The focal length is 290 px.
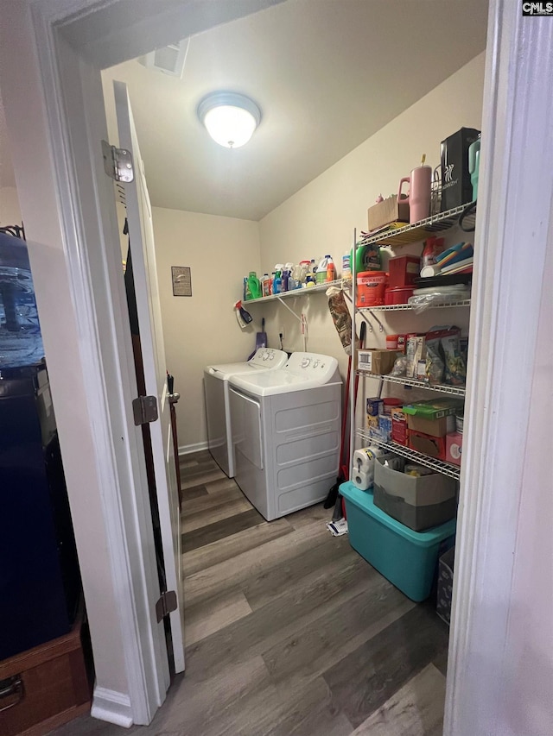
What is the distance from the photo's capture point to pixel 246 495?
2.24 metres

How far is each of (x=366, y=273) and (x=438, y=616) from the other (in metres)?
1.70

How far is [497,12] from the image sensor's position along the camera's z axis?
0.51 metres

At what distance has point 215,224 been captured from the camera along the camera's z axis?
2.92 meters

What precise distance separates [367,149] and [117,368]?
1962 millimetres

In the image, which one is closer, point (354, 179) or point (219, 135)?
point (219, 135)

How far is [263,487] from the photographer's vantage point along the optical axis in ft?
6.38

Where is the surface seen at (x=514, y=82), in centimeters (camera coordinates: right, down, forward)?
(41, -50, 50)

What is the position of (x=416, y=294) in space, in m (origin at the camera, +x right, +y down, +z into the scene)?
(0.63, -0.33, 1.31)

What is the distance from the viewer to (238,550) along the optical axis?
173 centimetres

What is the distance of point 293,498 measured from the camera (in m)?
2.02

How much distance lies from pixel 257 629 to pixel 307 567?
41 centimetres

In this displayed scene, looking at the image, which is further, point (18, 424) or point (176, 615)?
point (176, 615)

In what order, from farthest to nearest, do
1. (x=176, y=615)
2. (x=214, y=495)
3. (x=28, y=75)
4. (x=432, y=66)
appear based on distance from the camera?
1. (x=214, y=495)
2. (x=432, y=66)
3. (x=176, y=615)
4. (x=28, y=75)

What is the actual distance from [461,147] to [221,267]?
230 cm

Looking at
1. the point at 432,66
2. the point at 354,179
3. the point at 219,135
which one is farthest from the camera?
the point at 354,179

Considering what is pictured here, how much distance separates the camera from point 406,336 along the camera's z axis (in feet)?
4.84

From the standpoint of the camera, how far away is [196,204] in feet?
8.67

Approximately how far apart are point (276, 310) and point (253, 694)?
2.62m

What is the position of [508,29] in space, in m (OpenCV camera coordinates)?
(0.40, -0.59, 0.50)

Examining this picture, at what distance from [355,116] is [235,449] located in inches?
91.7

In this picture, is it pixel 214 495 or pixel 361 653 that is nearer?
pixel 361 653

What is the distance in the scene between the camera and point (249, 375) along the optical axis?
91.0 inches
